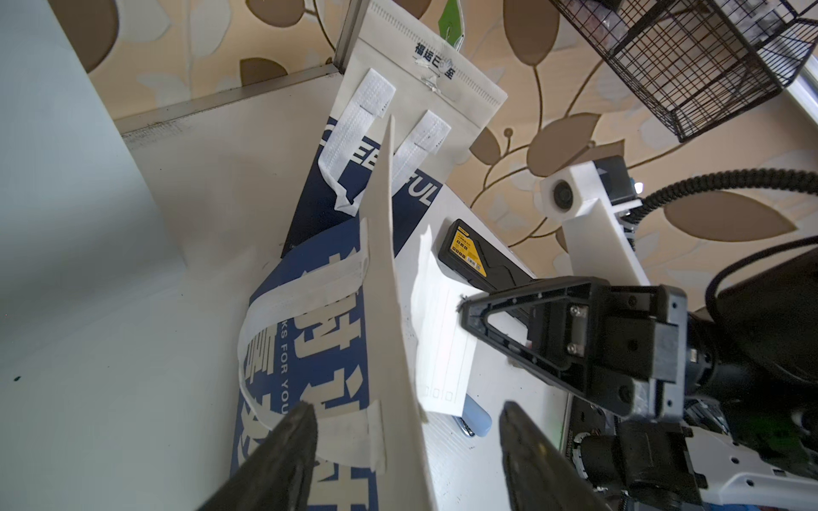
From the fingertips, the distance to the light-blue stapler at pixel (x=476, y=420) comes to 31.0 cm.
